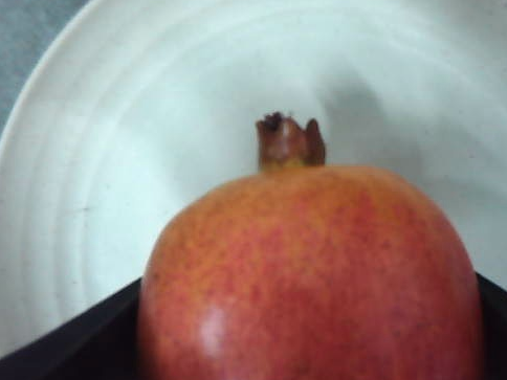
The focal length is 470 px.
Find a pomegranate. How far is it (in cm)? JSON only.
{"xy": [310, 297], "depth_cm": 7.5}
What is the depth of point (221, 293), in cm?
7.7
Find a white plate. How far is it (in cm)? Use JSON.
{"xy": [452, 67], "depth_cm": 13.7}
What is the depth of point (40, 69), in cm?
13.6
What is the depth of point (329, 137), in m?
0.14
